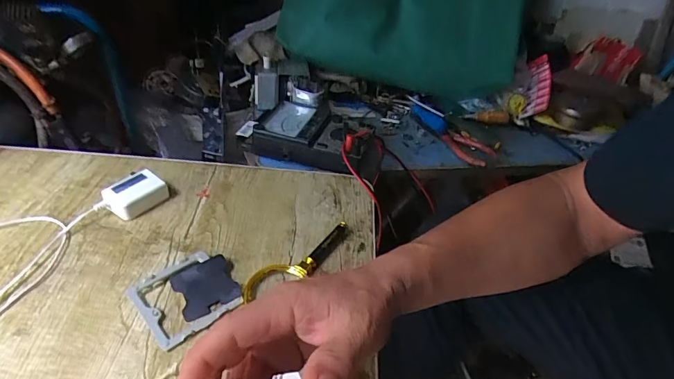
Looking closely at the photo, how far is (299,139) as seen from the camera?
59.3 centimetres

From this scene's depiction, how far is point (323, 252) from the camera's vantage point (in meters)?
0.463

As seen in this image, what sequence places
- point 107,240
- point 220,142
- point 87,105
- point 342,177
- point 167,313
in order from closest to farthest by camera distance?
1. point 167,313
2. point 107,240
3. point 342,177
4. point 87,105
5. point 220,142

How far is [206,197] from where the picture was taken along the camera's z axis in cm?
53.8

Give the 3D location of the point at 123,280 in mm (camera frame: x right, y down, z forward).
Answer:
(-220, 94, 426)

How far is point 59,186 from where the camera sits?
0.532 m

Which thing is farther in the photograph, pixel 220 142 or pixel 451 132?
pixel 220 142

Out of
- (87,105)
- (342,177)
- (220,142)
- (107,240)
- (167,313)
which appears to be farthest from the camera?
(220,142)

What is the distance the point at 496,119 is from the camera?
0.770m

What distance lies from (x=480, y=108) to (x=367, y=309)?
1.985ft

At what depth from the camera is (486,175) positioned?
0.681m

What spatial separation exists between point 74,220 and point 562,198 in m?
0.527

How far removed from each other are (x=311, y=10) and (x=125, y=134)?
1.399ft

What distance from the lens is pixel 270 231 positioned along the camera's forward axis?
49.4 cm

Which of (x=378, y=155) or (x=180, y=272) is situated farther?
(x=378, y=155)

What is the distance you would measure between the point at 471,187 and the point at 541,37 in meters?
0.529

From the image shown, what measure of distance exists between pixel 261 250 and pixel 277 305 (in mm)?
215

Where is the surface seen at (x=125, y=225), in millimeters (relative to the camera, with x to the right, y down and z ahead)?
(-251, 42, 489)

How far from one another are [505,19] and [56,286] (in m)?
0.990

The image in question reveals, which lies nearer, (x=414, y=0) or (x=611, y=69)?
(x=414, y=0)

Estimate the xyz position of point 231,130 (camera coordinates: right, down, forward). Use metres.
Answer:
(-0.235, -0.133, 0.926)

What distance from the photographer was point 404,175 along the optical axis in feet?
2.166

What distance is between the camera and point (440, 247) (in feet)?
1.153
